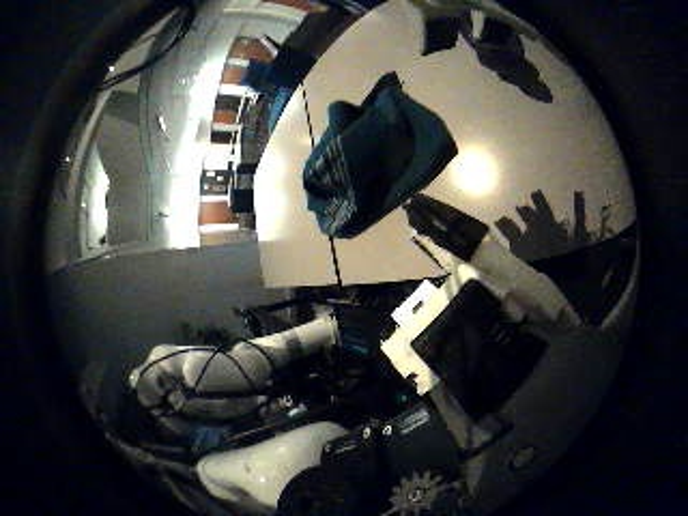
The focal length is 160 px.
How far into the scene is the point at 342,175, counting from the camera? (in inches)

8.1 inches

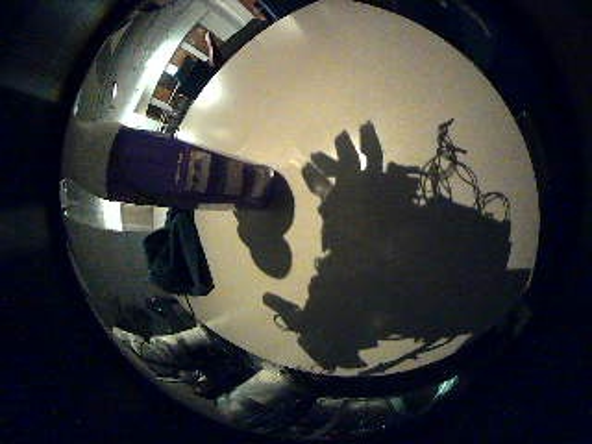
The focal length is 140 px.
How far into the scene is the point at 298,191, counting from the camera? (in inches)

5.4 inches

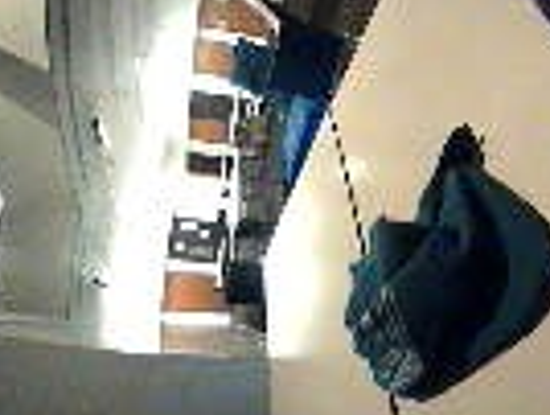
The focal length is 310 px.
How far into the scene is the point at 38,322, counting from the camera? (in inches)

108.0 inches

